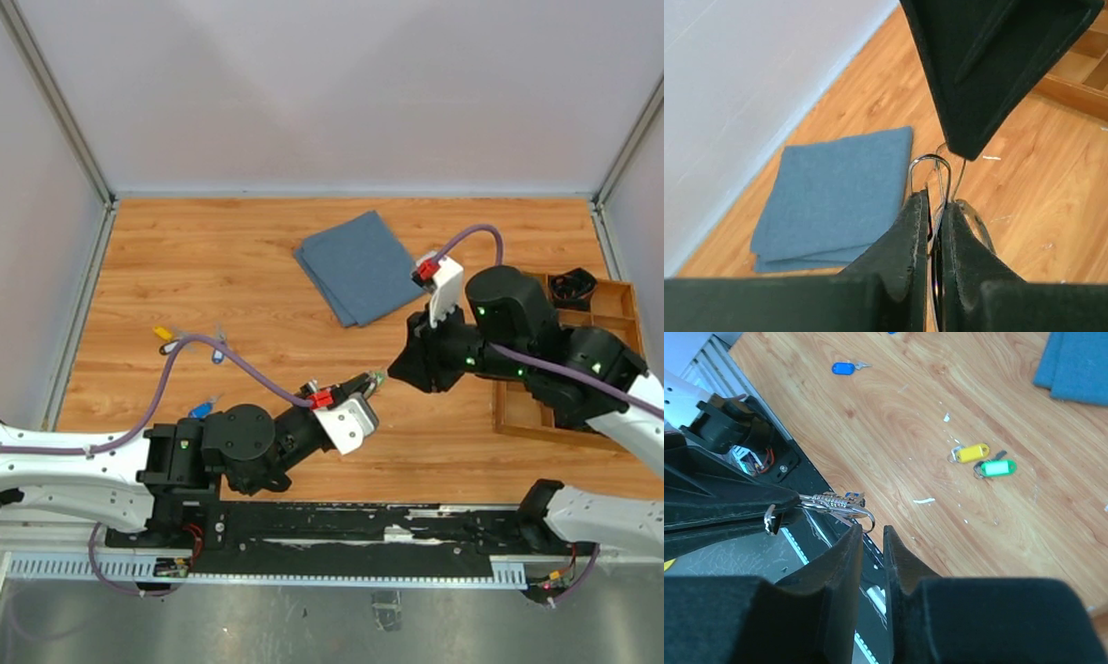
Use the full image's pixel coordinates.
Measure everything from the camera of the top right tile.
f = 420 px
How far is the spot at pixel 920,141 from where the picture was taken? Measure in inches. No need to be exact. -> 24 in
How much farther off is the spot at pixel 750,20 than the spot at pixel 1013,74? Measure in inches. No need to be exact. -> 23 in
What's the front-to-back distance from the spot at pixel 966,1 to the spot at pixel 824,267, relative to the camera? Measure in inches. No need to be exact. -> 18 in
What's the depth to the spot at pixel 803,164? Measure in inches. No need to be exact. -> 27 in
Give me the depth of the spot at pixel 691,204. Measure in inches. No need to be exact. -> 30 in
